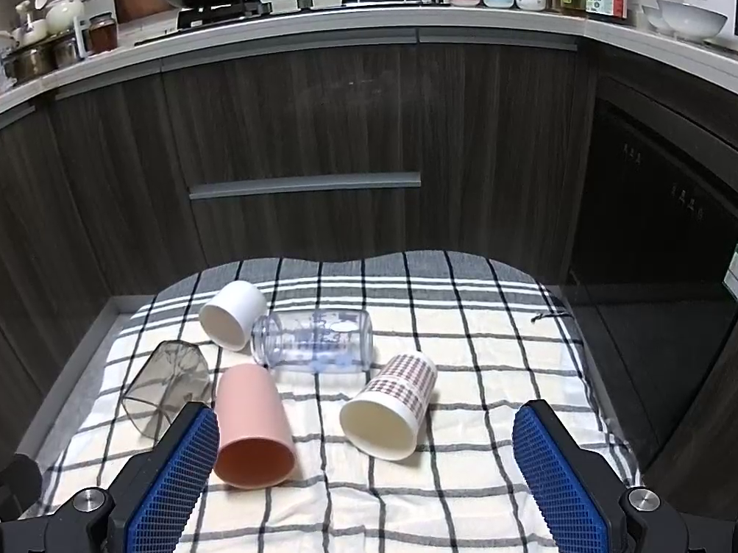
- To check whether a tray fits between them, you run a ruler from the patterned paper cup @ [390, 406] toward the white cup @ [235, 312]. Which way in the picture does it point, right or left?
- Left
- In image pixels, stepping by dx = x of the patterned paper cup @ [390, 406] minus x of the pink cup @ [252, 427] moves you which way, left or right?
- Right
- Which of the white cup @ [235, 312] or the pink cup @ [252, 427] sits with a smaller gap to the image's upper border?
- The white cup
